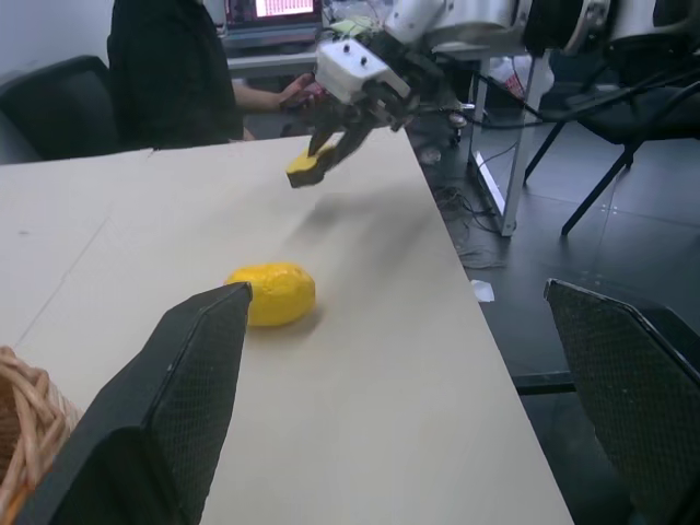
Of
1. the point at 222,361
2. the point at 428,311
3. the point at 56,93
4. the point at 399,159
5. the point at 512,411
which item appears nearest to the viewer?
the point at 222,361

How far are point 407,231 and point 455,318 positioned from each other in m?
0.130

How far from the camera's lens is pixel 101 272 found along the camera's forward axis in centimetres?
44.0

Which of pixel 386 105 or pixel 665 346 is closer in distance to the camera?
pixel 665 346

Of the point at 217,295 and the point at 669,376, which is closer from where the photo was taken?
the point at 669,376

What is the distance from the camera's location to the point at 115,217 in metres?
0.534

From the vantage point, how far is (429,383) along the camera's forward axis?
0.975 ft

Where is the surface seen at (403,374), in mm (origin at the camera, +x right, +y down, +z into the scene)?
(37, 78, 304)

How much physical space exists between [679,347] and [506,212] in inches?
58.95

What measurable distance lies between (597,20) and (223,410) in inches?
15.03

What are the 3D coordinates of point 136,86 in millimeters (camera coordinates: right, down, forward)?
(-464, -385, 923)

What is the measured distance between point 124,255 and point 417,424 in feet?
1.188

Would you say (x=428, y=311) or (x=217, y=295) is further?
(x=428, y=311)

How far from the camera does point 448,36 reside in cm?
35.1

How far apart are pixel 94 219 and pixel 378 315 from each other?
40.1 centimetres

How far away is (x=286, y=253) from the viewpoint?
1.419 feet

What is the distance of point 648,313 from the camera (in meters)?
0.074

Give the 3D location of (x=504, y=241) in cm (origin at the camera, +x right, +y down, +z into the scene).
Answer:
(53.4, -8.0, 148.4)

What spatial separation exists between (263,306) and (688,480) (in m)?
0.294

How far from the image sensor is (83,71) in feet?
3.073

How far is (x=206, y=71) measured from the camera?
3.139 ft

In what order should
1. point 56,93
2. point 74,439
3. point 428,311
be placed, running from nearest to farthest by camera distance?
point 74,439 → point 428,311 → point 56,93

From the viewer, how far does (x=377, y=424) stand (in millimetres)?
275
